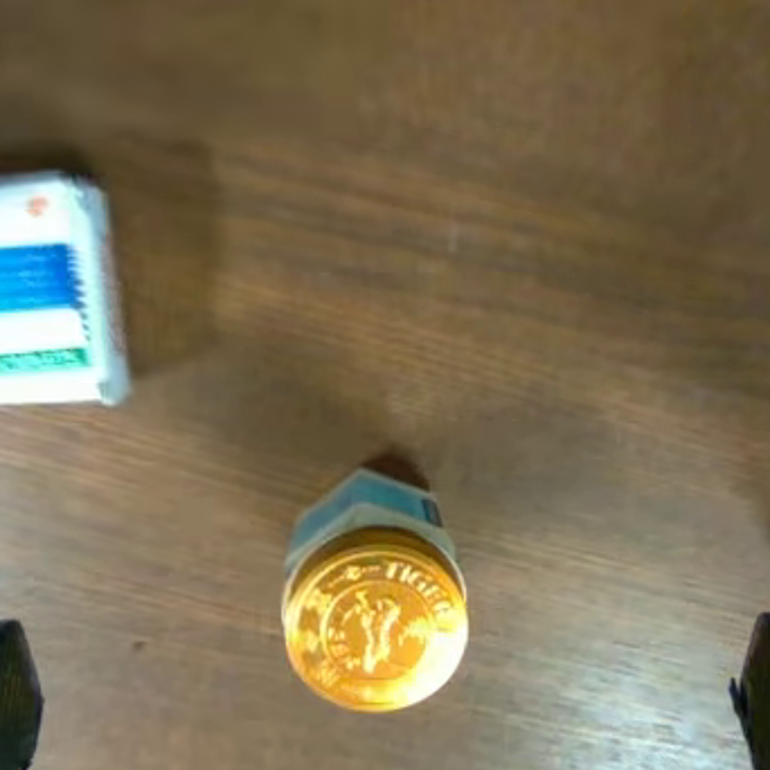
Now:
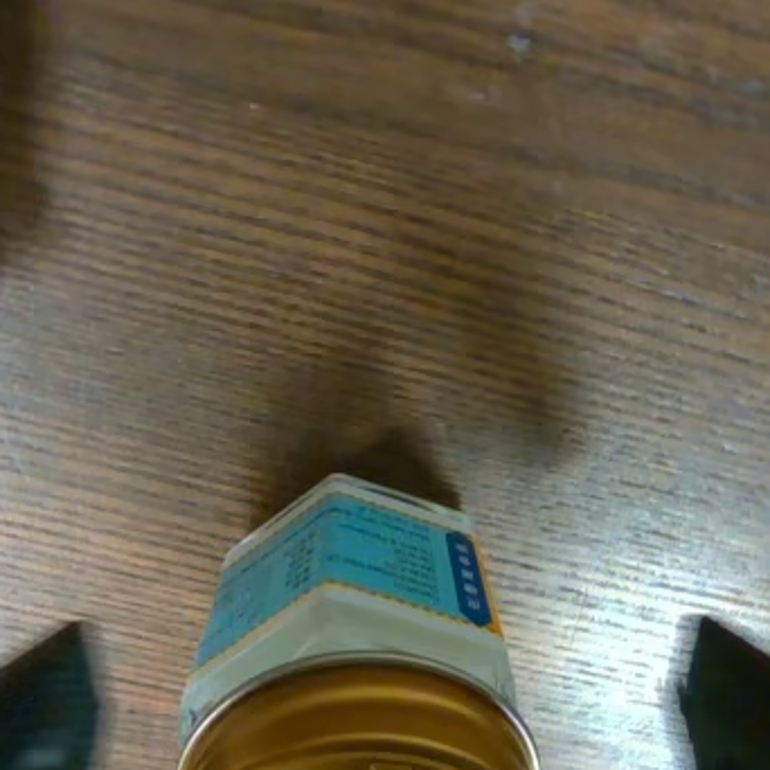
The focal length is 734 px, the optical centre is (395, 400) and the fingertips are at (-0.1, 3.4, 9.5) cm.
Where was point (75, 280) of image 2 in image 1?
[227, 362]
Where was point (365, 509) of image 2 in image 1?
[378, 482]
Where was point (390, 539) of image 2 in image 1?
[391, 493]
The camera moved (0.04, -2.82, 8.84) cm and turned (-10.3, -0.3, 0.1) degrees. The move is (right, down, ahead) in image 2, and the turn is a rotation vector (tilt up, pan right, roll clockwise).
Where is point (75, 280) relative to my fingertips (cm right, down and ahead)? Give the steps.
Match in image 1: (227, 362)
Lens distortion: small
Corrected for the turn = (227, 362) rotated by (10.3, 0.3, -0.1) degrees = (227, 227)
Parallax in x = 227 - 75 = 152 px
Pixels from centre = 227 - 395 = -168 px
Depth = (focal length * move right - pixels from centre * move ahead) / parallax = (734 * 0.04 - (-168) * 8.84) / 152 = (29.36 - (-1485.12)) / 152 = 1514.48 / 152 = 10.0 cm
Right of the camera = (x - centre x) * depth / focal length = (75 - 395) * 10.0 / 734 = -4.4 cm
Down from the camera = (y - centre y) * depth / focal length = (280 - 400) * 10.0 / 734 = -1.6 cm
From the fingertips = (right, down, depth) - fingertips = (-4.4, -1.6, 10.0) - (-0.1, 3.4, 9.5) = (-4.3, -5.0, 0.5) cm
Between the fingers? no
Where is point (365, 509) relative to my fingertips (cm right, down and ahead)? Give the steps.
Match in image 1: (378, 482)
Lens distortion: small
Corrected for the turn = (378, 482) rotated by (10.3, 0.3, -0.1) degrees = (382, 350)
Parallax in y = 350 - 509 = -159 px
Pixels from centre = 350 - 400 = -50 px
Depth = (focal length * move down - pixels from centre * move ahead) / parallax = (734 * (-2.82) - (-50) * 8.84) / (-159) = (-2069.88 - (-442)) / (-159) = -1627.88 / (-159) = 10.2 cm
Right of the camera = (x - centre x) * depth / focal length = (365 - 395) * 10.2 / 734 = -0.4 cm
Down from the camera = (y - centre y) * depth / focal length = (509 - 400) * 10.2 / 734 = 1.5 cm
From the fingertips = (right, down, depth) - fingertips = (-0.4, 1.5, 10.2) - (-0.1, 3.4, 9.5) = (-0.3, -1.9, 0.7) cm
Between the fingers? no
